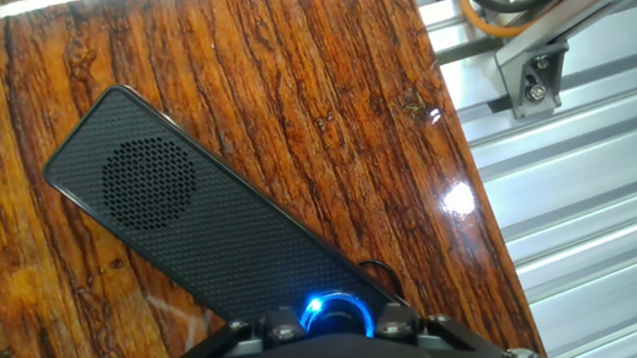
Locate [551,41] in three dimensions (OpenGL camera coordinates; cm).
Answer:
(13.6, 8.0, -31.7)

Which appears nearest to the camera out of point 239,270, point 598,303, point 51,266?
point 239,270

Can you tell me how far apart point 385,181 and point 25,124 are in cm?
21.0

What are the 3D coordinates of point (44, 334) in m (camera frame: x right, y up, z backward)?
(-0.150, -0.085, -0.319)

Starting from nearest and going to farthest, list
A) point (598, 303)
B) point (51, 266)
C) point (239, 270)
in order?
1. point (239, 270)
2. point (51, 266)
3. point (598, 303)

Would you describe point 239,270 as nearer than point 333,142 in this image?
Yes

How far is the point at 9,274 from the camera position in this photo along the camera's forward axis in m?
0.320

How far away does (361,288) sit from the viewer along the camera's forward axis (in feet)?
0.895

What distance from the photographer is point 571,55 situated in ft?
1.182

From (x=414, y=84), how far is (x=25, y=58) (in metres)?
0.230

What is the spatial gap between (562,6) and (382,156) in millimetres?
131

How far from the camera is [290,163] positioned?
33.7cm

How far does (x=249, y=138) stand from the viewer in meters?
0.336

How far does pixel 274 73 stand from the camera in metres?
0.340

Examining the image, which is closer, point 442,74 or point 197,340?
point 197,340

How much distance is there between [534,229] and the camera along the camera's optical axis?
13.74 inches

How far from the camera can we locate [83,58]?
0.333m

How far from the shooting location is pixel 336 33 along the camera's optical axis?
0.345 m

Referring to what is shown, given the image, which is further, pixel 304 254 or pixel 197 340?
pixel 197 340

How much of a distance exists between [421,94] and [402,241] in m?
0.094

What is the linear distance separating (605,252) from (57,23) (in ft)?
1.196

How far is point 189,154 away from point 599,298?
0.879 ft

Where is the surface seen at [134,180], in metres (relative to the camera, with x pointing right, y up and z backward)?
(-0.087, 0.000, -0.270)
